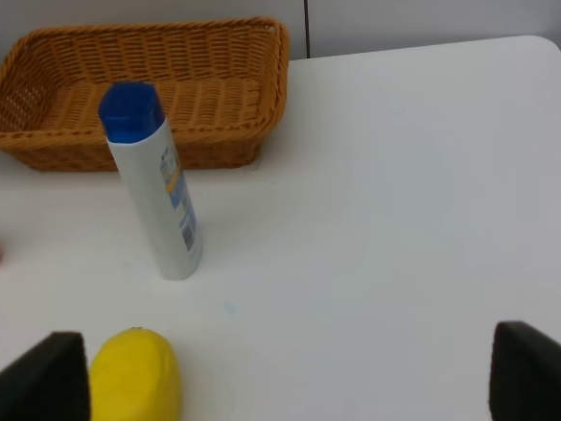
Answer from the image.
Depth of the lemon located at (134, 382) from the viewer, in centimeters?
35.6
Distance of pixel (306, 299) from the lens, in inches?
17.6
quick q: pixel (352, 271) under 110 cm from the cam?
Yep
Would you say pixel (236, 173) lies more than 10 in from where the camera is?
Yep
